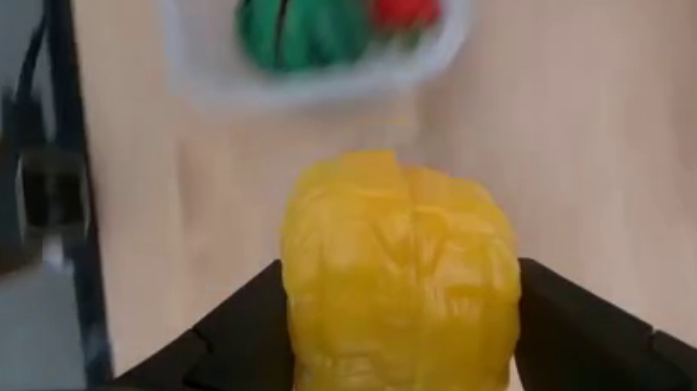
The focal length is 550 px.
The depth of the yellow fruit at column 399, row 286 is 83 millimeters.
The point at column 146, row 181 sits 318 millimeters from the camera.
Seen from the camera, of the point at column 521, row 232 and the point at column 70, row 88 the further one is the point at column 70, row 88.
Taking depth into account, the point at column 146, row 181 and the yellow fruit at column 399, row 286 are 266 millimeters apart.
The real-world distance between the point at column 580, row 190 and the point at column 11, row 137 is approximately 289 millimeters.
